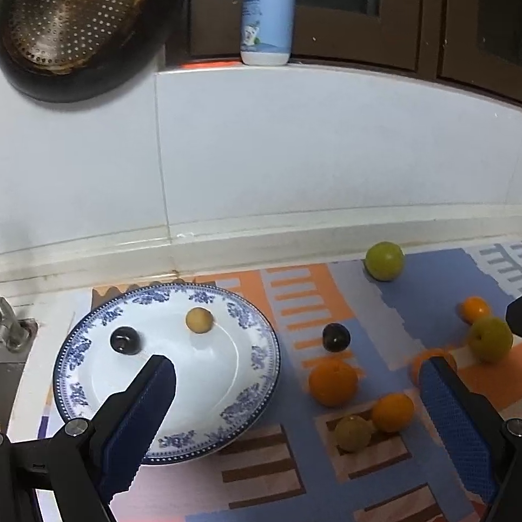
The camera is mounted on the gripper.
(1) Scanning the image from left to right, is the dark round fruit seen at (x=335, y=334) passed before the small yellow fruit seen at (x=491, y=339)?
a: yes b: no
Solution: a: yes
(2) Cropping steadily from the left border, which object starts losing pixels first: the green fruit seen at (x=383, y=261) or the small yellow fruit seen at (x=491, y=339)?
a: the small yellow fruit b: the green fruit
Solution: b: the green fruit
